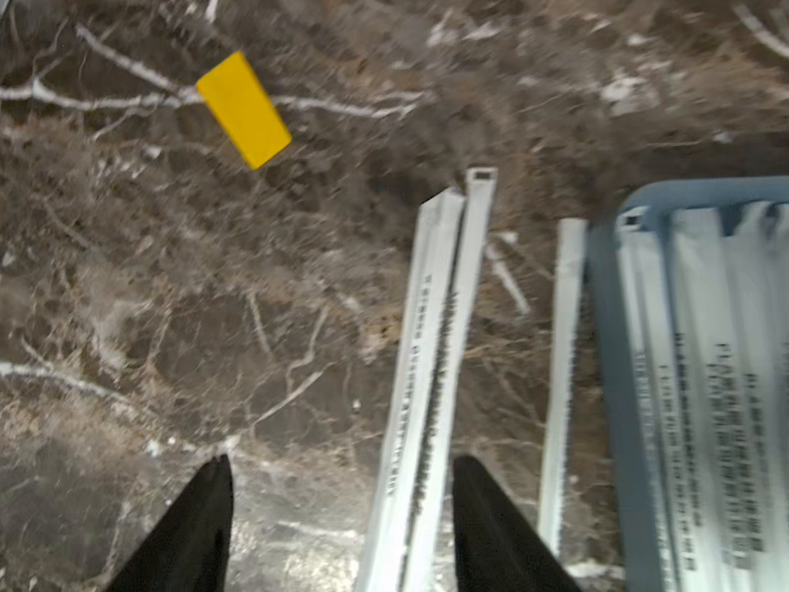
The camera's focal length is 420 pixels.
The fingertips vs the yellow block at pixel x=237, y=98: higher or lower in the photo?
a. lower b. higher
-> a
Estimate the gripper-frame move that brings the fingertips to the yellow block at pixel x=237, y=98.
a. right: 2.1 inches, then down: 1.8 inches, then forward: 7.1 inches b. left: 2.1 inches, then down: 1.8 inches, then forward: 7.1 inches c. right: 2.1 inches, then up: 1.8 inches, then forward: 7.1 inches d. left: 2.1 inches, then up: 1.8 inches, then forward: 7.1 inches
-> d
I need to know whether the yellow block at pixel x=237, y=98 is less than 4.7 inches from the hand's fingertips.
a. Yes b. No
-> b
